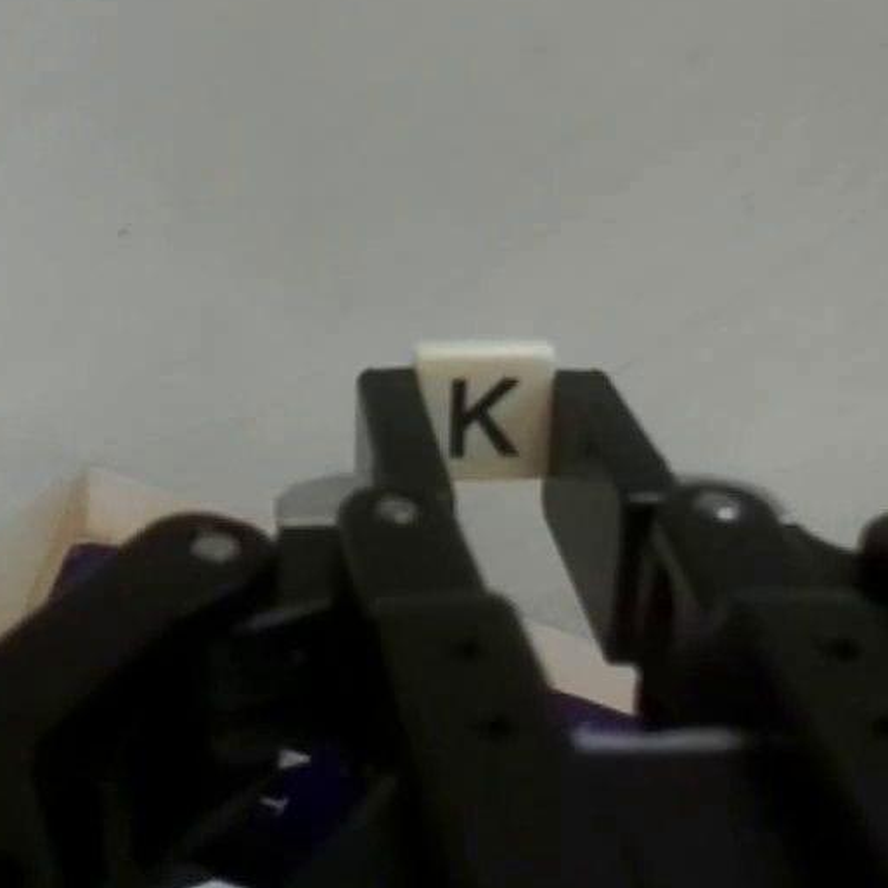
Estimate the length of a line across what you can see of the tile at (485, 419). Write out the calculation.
Physical span ≈ 1.9 cm
Endpoints: (485, 341), (485, 478)
Span in pixels = 478 - 341 = 137 px
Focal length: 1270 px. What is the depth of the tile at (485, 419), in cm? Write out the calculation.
Distance = focal length * physical span / span in pixels = 1270 * 1.9 / 137 = 17.6 cm
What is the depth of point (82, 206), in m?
0.191
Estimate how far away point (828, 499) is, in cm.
21.5
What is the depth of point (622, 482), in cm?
13.7
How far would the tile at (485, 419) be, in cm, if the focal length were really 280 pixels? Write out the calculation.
Distance = focal length * physical span / span in pixels = 280 * 1.9 / 137 = 3.9 cm
